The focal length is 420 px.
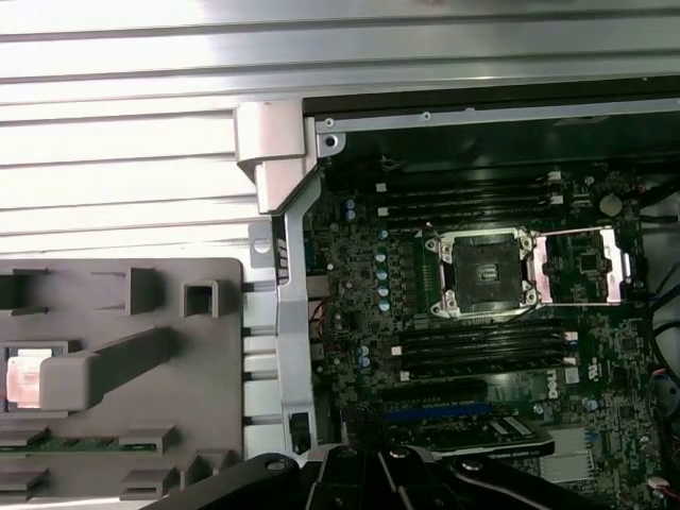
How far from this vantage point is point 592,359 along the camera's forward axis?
36.5cm

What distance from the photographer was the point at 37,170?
37.9 cm

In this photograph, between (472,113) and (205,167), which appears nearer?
(472,113)

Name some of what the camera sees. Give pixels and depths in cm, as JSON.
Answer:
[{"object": "bare socket", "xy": [480, 274], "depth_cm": 36.2}, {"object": "cpu", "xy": [27, 376], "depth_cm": 35.2}]

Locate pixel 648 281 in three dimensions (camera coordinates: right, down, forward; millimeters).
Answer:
(283, 20, 380)

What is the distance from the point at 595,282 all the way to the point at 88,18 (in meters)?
0.516

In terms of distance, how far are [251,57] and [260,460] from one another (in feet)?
1.214

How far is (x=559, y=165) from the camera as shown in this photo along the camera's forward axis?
368mm

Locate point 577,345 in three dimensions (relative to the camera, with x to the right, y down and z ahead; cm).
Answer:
(20.9, 7.5, 36.4)

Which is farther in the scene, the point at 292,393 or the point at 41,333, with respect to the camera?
the point at 41,333

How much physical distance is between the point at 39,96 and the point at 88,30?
0.075m

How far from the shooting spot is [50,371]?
9.07 inches

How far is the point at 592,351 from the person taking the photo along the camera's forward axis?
14.38 inches

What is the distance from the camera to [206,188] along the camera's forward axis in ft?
1.251

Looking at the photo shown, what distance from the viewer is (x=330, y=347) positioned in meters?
0.355

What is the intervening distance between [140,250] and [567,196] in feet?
1.259

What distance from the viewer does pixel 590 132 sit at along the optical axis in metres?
0.282
